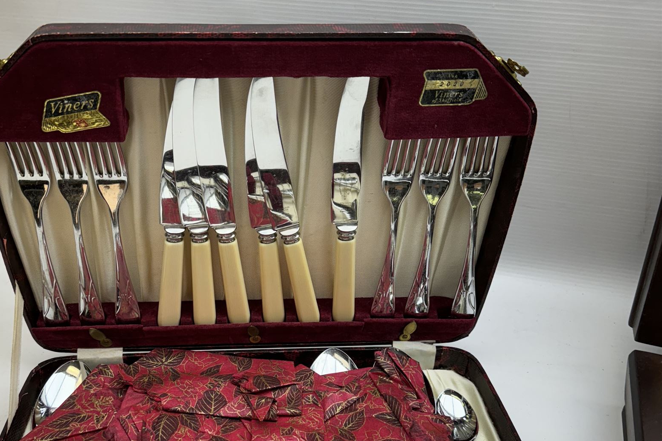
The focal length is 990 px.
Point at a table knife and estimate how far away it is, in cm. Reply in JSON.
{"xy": [348, 192], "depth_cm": 87.4}
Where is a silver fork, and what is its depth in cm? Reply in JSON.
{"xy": [75, 198], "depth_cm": 86.5}
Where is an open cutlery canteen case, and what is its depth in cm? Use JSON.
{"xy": [306, 107], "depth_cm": 85.3}
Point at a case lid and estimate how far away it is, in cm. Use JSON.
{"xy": [137, 118], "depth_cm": 84.6}
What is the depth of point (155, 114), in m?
0.845
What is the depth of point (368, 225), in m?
0.915
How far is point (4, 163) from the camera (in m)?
0.854
